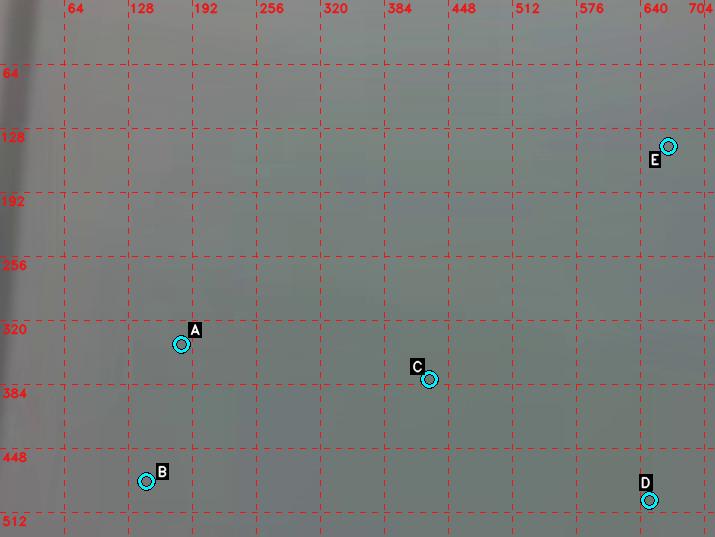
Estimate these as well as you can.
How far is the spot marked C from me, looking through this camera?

approx. 44.9 centimetres

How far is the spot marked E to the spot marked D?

approx. 14.6 centimetres

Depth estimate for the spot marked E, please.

approx. 52.1 centimetres

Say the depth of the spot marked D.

approx. 46.7 centimetres

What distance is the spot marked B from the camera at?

approx. 40.2 centimetres

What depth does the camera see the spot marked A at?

approx. 42.0 centimetres

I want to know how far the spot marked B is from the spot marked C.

approx. 10.8 centimetres

